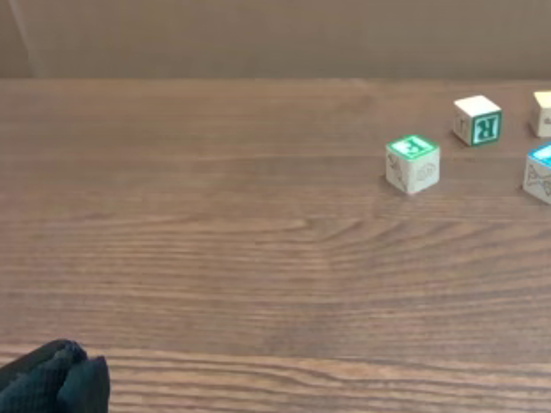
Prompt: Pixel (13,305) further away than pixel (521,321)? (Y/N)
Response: Y

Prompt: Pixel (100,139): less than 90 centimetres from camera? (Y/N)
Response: Y

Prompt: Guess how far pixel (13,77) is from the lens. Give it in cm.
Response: 74.5 centimetres

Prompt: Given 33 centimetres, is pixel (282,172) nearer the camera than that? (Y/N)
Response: N

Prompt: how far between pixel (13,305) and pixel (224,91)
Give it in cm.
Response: 31.5 centimetres

